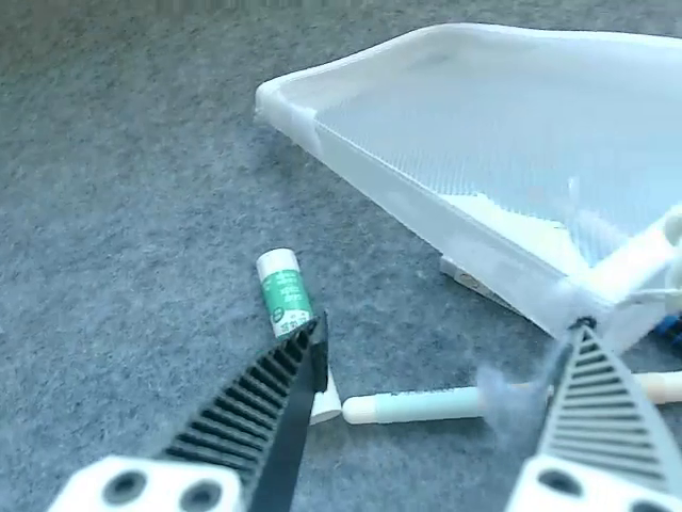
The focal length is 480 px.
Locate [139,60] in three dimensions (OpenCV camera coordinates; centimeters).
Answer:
(-14.1, -13.8, 34.0)

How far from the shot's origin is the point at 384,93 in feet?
0.886

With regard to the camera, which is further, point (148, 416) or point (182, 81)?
point (182, 81)

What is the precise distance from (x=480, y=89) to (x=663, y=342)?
0.148 metres

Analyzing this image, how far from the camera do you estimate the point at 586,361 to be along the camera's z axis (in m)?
0.098

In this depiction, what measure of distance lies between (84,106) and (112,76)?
2.9 centimetres

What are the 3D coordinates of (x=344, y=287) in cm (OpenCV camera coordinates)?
(0.2, 1.5, 23.8)

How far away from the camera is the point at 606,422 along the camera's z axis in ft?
0.262

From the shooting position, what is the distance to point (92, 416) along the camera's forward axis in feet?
0.756

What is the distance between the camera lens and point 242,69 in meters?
0.317

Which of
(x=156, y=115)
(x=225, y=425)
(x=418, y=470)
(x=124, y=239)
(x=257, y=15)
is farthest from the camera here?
(x=257, y=15)

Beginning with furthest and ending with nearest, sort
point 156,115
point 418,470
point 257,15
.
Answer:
point 257,15 > point 156,115 > point 418,470

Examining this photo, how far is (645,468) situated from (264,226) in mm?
215

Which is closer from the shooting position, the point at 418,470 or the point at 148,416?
the point at 418,470

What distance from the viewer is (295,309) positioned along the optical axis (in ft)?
0.713

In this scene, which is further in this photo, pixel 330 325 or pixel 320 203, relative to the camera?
pixel 320 203

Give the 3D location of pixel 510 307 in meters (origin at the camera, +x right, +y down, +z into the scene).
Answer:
(0.077, 0.023, 0.219)

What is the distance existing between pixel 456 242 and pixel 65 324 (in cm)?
21.1

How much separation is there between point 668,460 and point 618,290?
0.053 meters

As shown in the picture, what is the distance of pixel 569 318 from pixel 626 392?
0.037 m

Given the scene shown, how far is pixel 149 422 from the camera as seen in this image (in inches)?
8.82

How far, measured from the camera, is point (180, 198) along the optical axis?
10.99 inches

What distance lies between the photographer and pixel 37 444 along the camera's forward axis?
22.9cm
